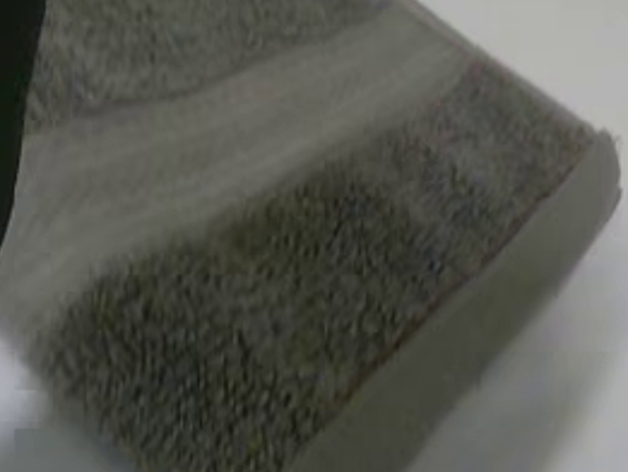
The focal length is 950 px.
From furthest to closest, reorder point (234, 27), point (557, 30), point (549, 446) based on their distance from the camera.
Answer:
point (557, 30)
point (234, 27)
point (549, 446)

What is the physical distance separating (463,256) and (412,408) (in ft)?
0.191

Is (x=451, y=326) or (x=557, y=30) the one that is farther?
(x=557, y=30)

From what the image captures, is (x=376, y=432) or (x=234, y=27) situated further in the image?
(x=234, y=27)

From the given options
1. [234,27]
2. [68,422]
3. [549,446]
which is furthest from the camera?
[234,27]

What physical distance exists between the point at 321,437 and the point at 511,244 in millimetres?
99

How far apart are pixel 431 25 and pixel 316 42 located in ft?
0.193

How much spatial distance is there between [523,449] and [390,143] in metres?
0.104

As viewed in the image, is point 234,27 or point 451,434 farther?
point 234,27

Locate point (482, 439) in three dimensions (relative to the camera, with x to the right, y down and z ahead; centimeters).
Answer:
(4.0, 4.9, 22.5)

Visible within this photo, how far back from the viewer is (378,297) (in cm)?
24.3

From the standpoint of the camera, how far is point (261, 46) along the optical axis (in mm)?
295

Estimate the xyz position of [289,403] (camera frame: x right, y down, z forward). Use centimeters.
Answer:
(-0.5, 3.7, 21.1)

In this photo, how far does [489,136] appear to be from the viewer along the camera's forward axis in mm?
311

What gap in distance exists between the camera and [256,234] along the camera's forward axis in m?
0.240

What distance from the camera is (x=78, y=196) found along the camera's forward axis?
227 mm

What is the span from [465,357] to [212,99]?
99 mm

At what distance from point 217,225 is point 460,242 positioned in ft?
0.239

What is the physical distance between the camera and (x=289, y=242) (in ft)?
0.799

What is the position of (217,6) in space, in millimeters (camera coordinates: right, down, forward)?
(-29, -71, 300)

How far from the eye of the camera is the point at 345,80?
0.300 meters

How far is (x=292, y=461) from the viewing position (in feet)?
0.661

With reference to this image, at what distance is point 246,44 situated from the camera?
11.53 inches
